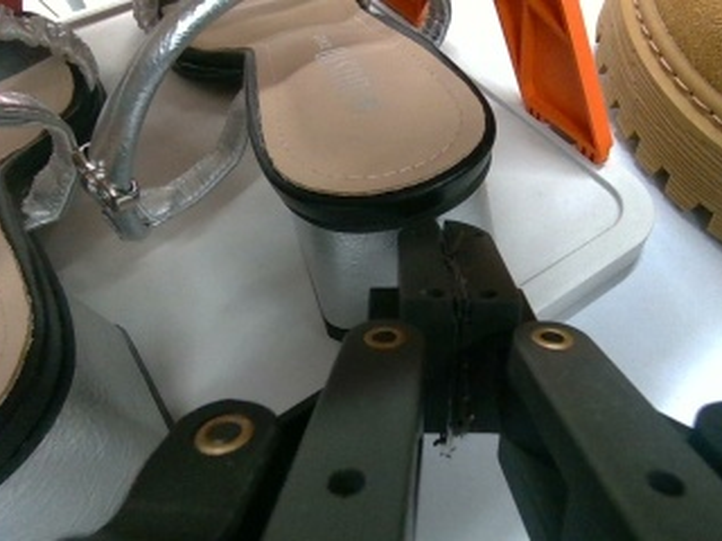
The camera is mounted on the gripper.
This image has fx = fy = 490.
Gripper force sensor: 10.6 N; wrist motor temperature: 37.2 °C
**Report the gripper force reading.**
10.6 N

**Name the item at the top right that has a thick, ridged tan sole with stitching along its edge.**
It is a shoe or boot, only partly in view.

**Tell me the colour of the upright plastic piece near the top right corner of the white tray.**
The plastic piece is orange.

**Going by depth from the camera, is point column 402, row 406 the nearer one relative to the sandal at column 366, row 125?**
yes

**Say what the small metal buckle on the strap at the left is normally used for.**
It is used to fasten and adjust the strap.

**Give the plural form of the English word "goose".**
Geese

